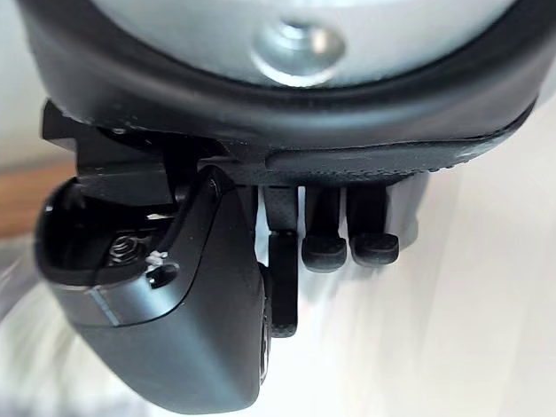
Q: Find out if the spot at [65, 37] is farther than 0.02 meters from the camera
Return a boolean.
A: True
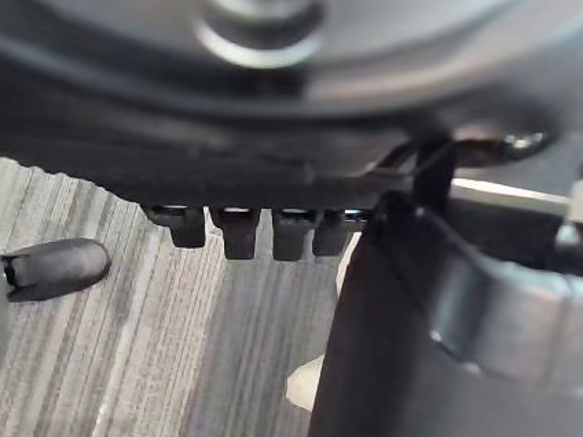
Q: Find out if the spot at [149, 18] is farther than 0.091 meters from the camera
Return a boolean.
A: False
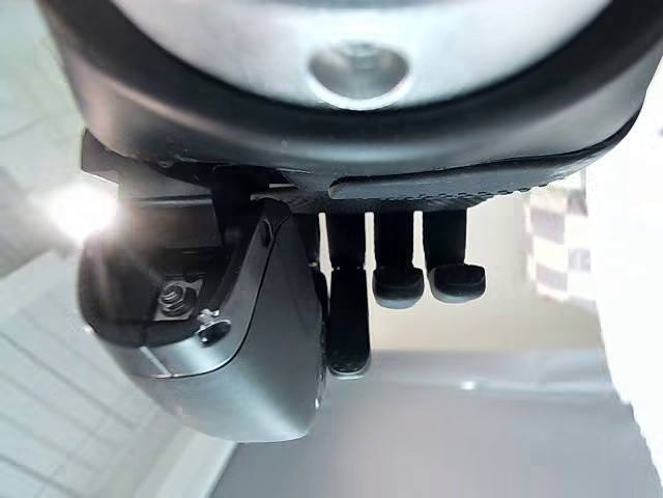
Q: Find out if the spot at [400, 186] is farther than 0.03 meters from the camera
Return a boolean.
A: True
